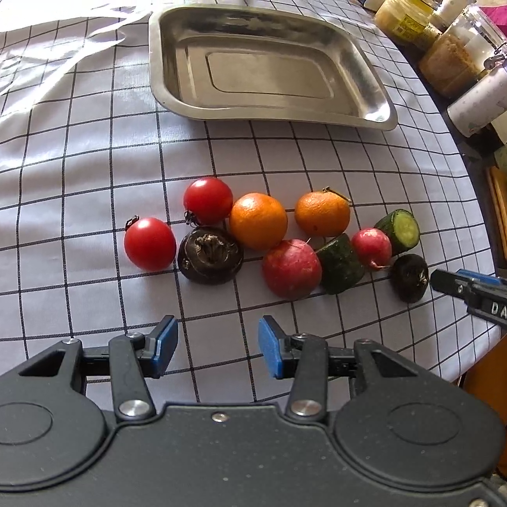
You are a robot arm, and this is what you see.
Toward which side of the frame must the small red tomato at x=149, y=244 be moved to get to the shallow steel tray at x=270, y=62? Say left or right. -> Right.
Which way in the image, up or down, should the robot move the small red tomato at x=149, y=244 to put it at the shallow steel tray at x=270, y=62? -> Up.
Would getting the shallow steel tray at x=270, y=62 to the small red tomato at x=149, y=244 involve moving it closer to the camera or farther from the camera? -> Closer.
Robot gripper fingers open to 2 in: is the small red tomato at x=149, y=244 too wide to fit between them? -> No.
